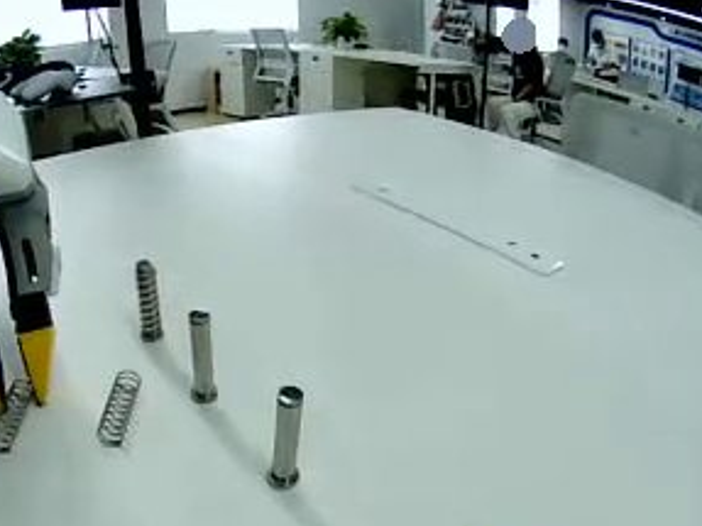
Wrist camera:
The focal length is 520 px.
How much distance lies between point (326,50) and point (483,177), point to point in m?

3.472

How much farther into the scene does point (483,177) lie than point (118,187) in m?

0.159

distance from camera to point (421,125) in m?

1.145

